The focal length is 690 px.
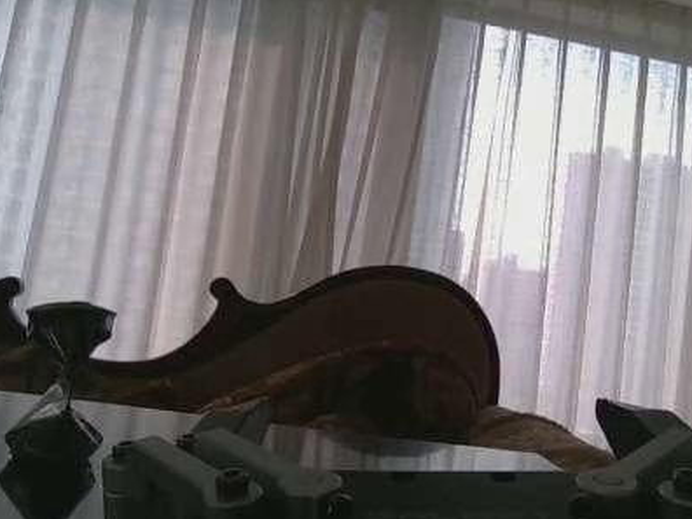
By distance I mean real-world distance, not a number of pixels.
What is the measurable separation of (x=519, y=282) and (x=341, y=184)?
775mm

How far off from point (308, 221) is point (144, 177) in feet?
1.97

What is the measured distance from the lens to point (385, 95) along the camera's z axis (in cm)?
260.4

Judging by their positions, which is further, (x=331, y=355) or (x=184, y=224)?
(x=184, y=224)

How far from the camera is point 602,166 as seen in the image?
8.648 ft

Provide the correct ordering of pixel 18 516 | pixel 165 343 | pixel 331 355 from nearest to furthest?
pixel 18 516, pixel 331 355, pixel 165 343

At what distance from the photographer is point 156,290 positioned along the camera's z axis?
2452mm

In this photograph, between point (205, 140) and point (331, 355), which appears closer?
point (331, 355)

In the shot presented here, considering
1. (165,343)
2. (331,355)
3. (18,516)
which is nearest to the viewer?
(18,516)

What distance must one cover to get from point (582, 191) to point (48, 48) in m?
2.04

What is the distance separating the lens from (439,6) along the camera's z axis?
2.65 metres

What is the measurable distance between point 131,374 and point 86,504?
5.103 feet

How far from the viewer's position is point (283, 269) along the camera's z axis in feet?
8.25

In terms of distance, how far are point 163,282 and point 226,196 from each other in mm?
375

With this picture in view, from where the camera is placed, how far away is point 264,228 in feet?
8.18

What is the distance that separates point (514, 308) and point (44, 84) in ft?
6.18

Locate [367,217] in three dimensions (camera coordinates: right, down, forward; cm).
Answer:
(8.6, -15.7, 256.2)

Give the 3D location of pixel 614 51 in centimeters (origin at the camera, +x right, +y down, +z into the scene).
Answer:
(109.2, -84.9, 268.7)

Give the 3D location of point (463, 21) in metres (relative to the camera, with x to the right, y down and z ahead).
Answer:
(0.467, -0.939, 2.655)

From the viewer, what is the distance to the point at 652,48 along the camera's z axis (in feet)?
8.87

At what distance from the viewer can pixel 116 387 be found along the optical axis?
5.542 ft

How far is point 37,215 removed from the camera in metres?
2.44

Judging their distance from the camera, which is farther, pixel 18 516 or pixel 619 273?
pixel 619 273
